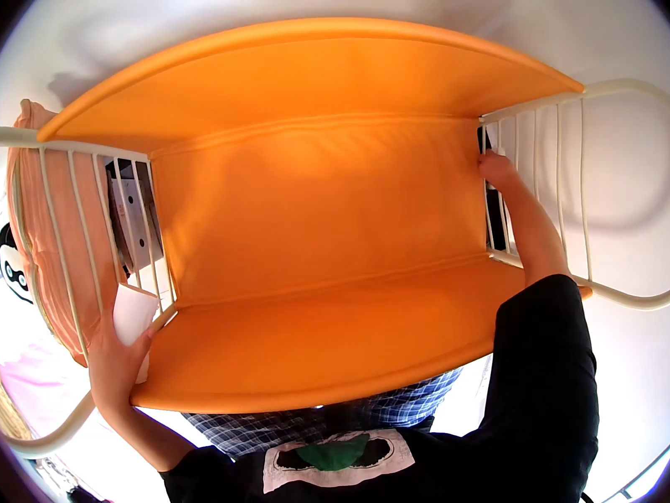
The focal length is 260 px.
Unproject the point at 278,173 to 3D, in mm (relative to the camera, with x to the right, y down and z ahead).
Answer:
(-110, -150, 471)

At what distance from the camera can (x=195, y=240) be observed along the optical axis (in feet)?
1.531

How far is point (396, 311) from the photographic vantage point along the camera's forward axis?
0.330 m

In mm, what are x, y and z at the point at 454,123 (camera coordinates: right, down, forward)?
(266, -284, 476)

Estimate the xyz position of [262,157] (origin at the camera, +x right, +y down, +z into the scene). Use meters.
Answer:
(-0.139, -0.178, 0.452)

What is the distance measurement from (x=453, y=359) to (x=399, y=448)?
11.5cm

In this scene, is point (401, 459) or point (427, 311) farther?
point (427, 311)

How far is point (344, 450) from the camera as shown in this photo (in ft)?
0.749

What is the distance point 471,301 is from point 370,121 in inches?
14.89

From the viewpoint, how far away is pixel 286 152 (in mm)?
458

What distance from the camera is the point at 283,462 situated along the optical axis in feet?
0.692

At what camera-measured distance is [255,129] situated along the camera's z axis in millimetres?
439

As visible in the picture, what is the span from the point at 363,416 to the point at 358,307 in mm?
223

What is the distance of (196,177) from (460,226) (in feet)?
1.860

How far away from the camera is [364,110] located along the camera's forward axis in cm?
45.3

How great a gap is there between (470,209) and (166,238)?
67.2 centimetres

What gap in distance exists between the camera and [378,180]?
0.499m

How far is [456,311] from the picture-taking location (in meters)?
0.299

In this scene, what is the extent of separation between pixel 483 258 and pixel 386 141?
14.06 inches
